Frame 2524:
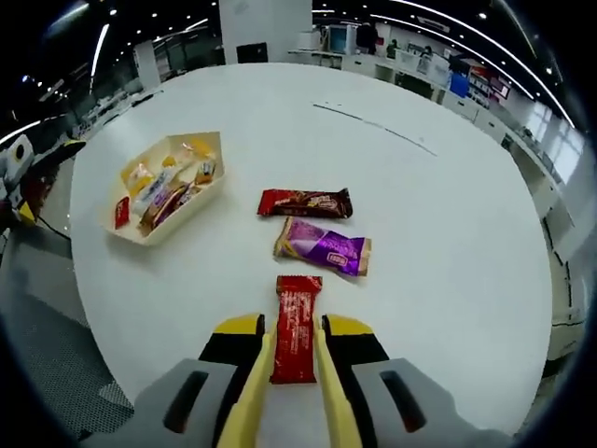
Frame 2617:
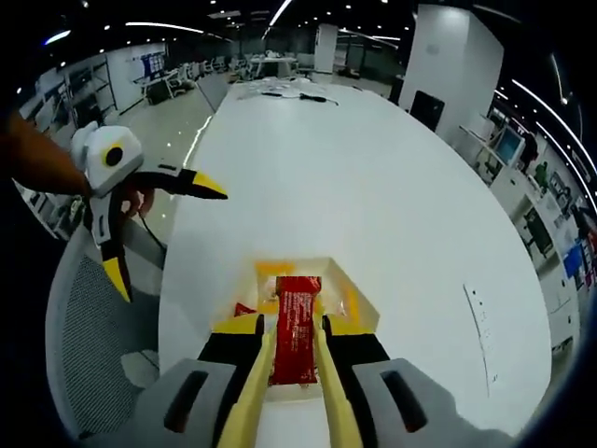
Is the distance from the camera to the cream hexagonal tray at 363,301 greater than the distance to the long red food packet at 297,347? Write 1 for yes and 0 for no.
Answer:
1
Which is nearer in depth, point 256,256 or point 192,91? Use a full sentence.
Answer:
Looking at point 256,256 and point 192,91, the camera sits closer to point 256,256.
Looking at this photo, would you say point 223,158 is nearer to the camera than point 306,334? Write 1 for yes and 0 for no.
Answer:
0
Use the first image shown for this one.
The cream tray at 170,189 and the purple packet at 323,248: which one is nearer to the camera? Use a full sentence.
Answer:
The nearer to the camera, of the cream tray at 170,189 and the purple packet at 323,248, is the purple packet.
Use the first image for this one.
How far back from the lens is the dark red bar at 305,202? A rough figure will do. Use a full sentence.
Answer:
The distance between the camera and the dark red bar at 305,202 comes out to 20 cm.
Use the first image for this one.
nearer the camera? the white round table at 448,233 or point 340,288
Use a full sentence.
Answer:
When the white round table at 448,233 and point 340,288 are compared by distance to the camera, the closer is point 340,288.
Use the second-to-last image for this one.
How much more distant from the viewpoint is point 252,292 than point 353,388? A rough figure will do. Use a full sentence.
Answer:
From the camera, point 252,292 is more distant than point 353,388 by 11 cm.
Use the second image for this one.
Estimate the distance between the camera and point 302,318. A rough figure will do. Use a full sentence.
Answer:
From the lens, point 302,318 is about 13 cm away.
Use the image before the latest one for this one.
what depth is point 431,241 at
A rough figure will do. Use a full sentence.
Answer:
The range from the camera to point 431,241 is 19 cm.
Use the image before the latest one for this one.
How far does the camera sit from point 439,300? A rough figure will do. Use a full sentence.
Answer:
Looking through the camera, point 439,300 is about 15 cm away.
